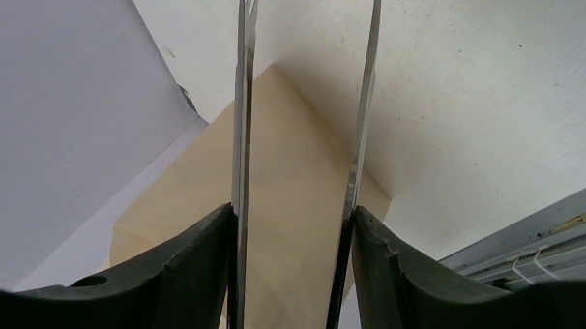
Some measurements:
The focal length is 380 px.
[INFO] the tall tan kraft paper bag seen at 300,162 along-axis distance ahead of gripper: 19.6 centimeters
